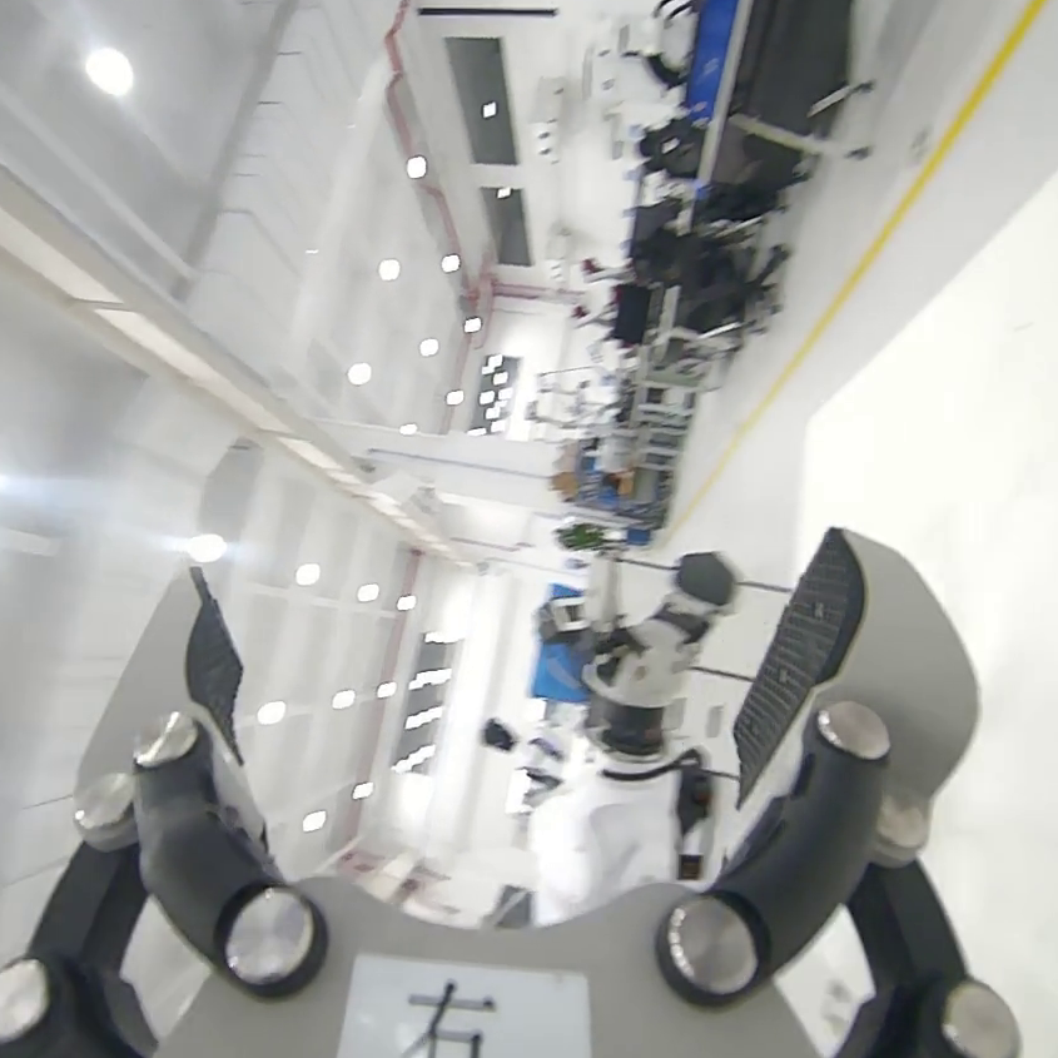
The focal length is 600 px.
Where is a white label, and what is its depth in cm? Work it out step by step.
Position in the image: (432, 1037)
Edge pixels: (342, 1029), (590, 1052)
Span in the image = √((590 - 342)² + (1052 - 1029)²) = 249 px
Physical span ≈ 2.7 cm
Depth = focal length · physical span / span in the image = 600 · 2.7 / 249 = 6.5 cm
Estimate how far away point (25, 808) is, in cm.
351.7
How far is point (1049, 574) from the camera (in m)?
0.344
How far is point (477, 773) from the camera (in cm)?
718.7
